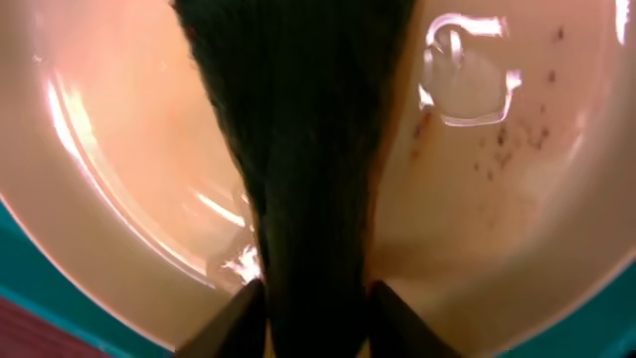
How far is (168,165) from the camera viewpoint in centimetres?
10.6

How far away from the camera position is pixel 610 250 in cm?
8.5

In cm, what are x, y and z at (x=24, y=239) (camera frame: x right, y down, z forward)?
(-11.7, 2.5, 12.9)

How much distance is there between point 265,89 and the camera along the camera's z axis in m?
0.07

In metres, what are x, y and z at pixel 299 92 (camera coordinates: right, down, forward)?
(-0.003, -0.017, 0.065)

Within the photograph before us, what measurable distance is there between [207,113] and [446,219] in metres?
0.08

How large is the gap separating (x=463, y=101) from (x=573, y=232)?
1.90 inches

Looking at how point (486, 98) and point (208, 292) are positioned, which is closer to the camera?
point (486, 98)

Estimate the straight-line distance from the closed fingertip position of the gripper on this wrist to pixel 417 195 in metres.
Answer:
0.04

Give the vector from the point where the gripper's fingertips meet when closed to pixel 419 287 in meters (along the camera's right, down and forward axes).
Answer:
(0.034, 0.001, 0.010)

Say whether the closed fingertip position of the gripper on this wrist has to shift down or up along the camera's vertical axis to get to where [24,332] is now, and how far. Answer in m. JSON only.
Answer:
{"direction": "down", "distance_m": 0.037}

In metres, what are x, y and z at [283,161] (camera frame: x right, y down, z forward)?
(-0.007, -0.004, 0.072)

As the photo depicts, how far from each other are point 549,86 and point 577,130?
0.01 m

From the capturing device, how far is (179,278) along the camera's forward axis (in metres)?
0.11

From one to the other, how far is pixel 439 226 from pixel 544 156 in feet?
0.11

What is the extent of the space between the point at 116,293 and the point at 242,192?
0.181 ft

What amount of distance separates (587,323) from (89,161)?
0.538 feet

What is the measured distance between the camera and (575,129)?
3.40 inches

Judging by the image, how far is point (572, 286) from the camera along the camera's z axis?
8.8cm

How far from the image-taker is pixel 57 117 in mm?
104

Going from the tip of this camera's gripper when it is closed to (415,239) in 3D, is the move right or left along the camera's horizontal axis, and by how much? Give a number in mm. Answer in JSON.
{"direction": "right", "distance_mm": 31}

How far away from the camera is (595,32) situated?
0.08m

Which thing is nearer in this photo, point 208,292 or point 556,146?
point 556,146

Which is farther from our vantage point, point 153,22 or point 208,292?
point 208,292

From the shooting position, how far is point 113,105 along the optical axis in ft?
0.33
